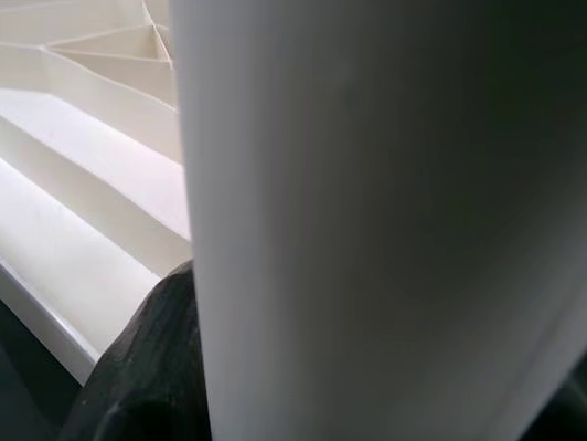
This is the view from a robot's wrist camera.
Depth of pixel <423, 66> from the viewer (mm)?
It's about 45mm away.
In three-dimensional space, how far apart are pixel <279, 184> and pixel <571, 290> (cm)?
About 4.3cm.
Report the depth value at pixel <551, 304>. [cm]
Close to 6.2cm.
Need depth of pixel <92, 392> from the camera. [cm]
Estimated at 5.8cm.
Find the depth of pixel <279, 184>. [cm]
I'd estimate 5.3cm.
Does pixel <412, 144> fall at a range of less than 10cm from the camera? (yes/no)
yes
